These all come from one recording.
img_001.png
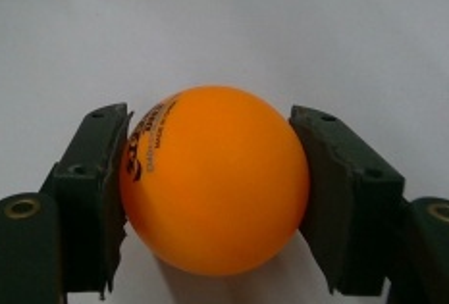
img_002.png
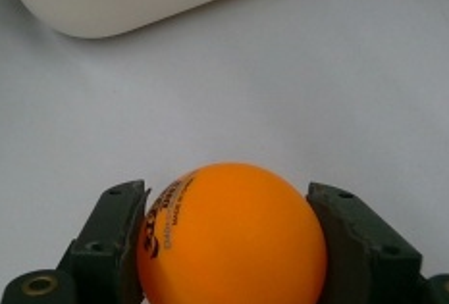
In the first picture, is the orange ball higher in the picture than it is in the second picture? yes
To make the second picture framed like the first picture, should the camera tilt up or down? down
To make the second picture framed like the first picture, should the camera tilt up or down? down
